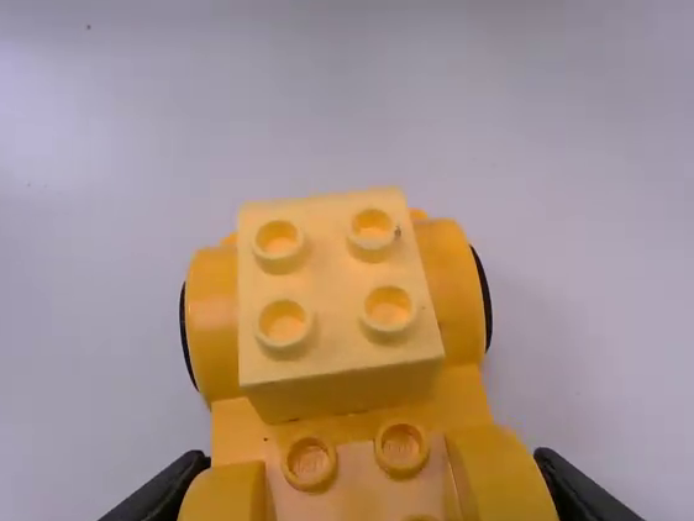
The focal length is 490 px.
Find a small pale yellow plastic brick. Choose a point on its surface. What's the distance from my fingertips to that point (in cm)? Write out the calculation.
Where the fingertips would meet: pixel (373, 479), depth: about 9.5 cm
Small pale yellow plastic brick: pixel (334, 289), depth: about 8.1 cm
Forward = object depth - fingertip depth = 8.1 - 9.5 = -1.4 cm
Right of the fingertips: about -0.7 cm
Down from the fingertips: about -3.7 cm
Distance = sqrt(forward^2 + right^2 + down^2) = sqrt((-1.4)^2 + (-0.7)^2 + (-3.7)^2) = 4.0 cm
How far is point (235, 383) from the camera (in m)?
0.089
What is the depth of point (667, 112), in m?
0.165
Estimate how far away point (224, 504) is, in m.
0.072
